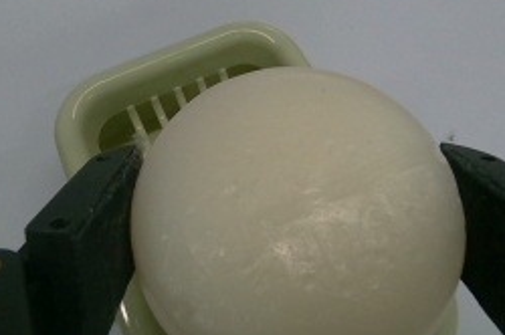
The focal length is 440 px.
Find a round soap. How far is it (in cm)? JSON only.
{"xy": [299, 233], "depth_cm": 7.1}
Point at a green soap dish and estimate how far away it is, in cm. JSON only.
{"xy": [118, 107], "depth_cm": 14.8}
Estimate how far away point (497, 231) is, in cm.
7.7
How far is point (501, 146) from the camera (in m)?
0.170
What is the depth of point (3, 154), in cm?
16.5
